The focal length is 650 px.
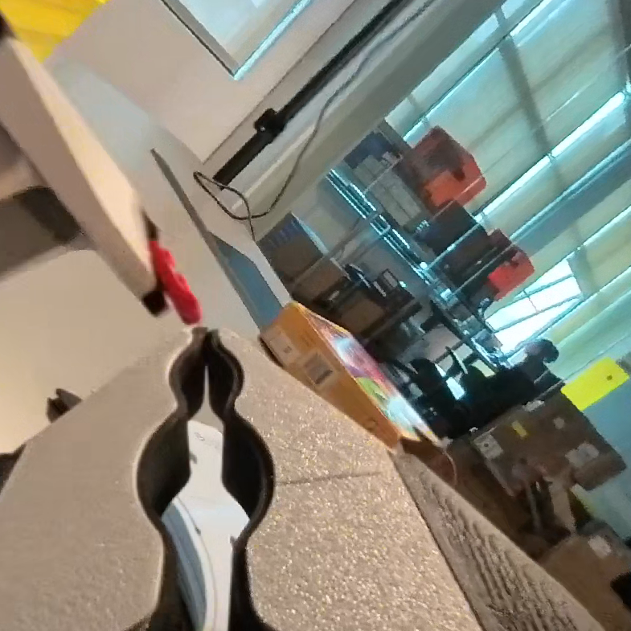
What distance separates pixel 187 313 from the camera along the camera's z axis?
0.492 feet

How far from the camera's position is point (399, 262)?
506.3 centimetres

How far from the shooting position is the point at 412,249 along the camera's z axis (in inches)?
197.42

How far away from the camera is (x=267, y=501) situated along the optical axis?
8.7 cm
